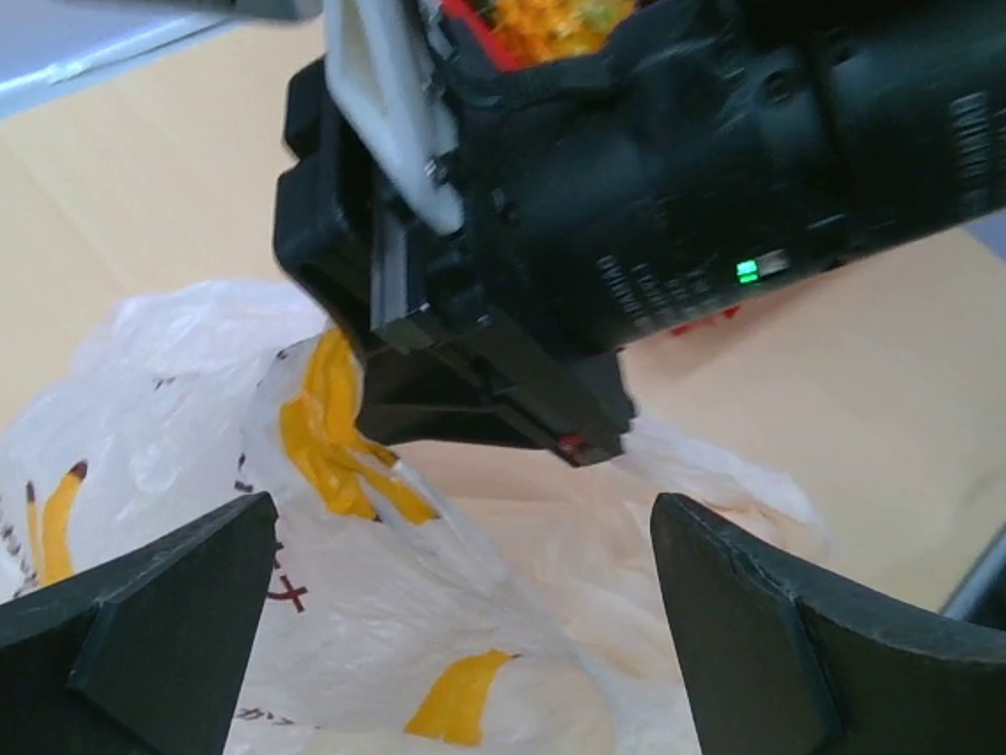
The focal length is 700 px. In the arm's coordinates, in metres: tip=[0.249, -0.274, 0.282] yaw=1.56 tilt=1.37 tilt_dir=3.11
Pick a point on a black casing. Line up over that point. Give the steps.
Black casing: at (769, 156)
Spot straight below the gripper: (424, 681)
Error right in the image: about 0.043 m
Error up in the image: about 0.033 m
Image right, in the arm's axes = (cos(yaw), sin(yaw)) = (cos(1.56), sin(1.56)) = (0.011, 1.000)
Image up, in the arm's axes = (-sin(yaw), cos(yaw)) = (-1.000, 0.011)
Move = error right * image right + error up * image up = 0.043 * (0.011, 1.000) + 0.033 * (-1.000, 0.011) = (-0.033, 0.043) m
Target = tip + move = (0.249, -0.274) + (-0.033, 0.043) = (0.216, -0.231) m
Distance to move = sqrt((-0.033)^2 + 0.043^2) = 0.054 m
Lined up before moving (within 0.02 m)? 0.054 >= 0.02, so no
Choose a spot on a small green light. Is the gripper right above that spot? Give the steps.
Small green light: at (746, 270)
Spot straight below the gripper: (424, 681)
Error right in the image: about 0.047 m
Error up in the image: about 0.028 m
Image right, in the arm's axes = (cos(yaw), sin(yaw)) = (cos(1.56), sin(1.56)) = (0.011, 1.000)
Image up, in the arm's axes = (-sin(yaw), cos(yaw)) = (-1.000, 0.011)
Move = error right * image right + error up * image up = 0.047 * (0.011, 1.000) + 0.028 * (-1.000, 0.011) = (-0.027, 0.047) m
Target = tip + move = (0.249, -0.274) + (-0.027, 0.047) = (0.222, -0.227) m
Distance to move = sqrt((-0.027)^2 + 0.047^2) = 0.054 m
Lined up (within 0.02 m)? 0.054 >= 0.02, so no
